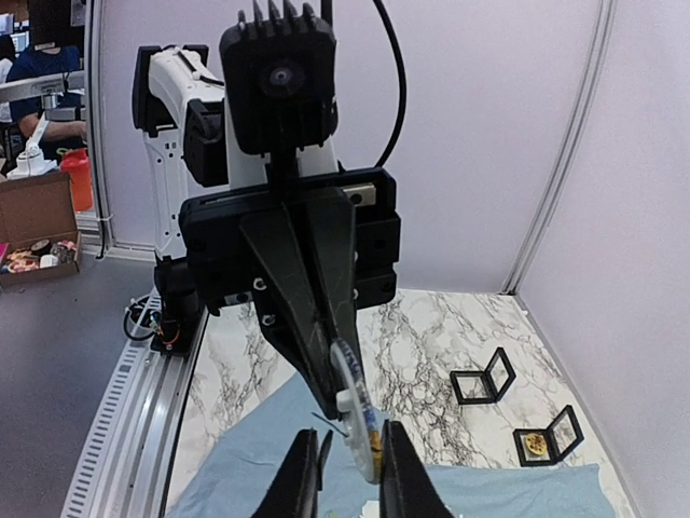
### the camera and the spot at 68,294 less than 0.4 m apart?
No.

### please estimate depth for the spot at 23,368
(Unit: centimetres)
Roughly 44.5 cm.

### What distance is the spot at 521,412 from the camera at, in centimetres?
Roughly 55.8 cm.

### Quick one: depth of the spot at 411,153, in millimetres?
Roughly 734 mm.

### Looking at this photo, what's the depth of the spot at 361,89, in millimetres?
Roughly 655 mm.

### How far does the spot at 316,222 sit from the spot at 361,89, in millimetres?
Roughly 600 mm.

